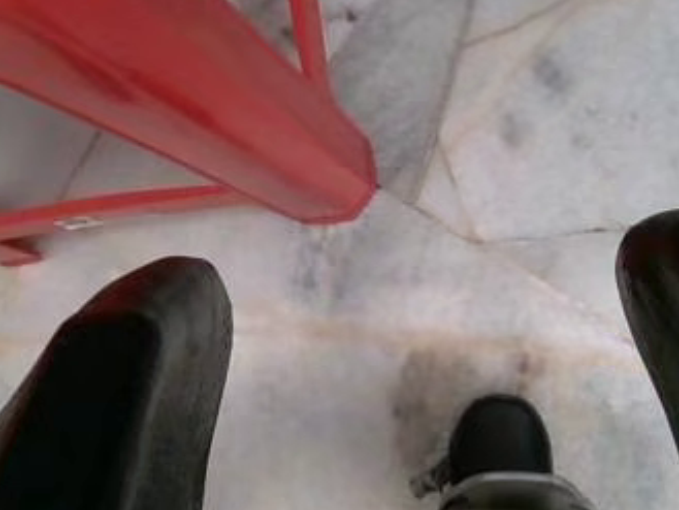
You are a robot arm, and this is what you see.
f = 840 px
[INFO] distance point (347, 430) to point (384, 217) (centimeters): 16.4
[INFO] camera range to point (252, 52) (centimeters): 40.8
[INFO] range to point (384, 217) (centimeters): 63.8
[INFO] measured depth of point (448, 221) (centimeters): 62.9
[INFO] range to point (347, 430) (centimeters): 63.9
